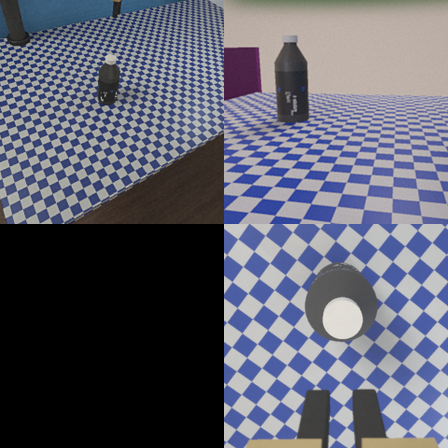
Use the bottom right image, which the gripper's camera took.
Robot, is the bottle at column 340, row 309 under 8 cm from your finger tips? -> no
